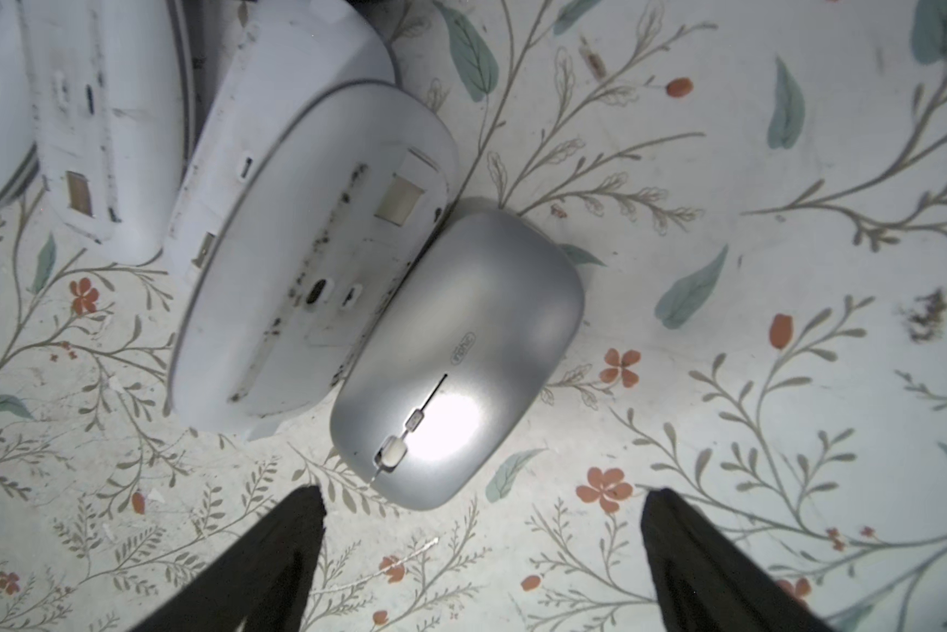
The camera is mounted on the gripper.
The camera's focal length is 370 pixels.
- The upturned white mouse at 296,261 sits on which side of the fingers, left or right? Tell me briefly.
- Confirmed: left.
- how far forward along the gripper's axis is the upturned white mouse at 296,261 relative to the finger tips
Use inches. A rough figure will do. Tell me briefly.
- I'd say 1 inch.
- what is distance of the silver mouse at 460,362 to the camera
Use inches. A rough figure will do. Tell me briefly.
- Around 5 inches.
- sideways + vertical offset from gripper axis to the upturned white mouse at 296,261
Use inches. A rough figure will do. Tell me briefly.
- Move 2 inches left and 2 inches up.
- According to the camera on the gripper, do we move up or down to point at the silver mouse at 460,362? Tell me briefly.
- Head up to aim at the silver mouse at 460,362.
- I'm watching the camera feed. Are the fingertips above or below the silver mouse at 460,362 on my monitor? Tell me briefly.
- In the picture, the fingertips are below the silver mouse at 460,362.
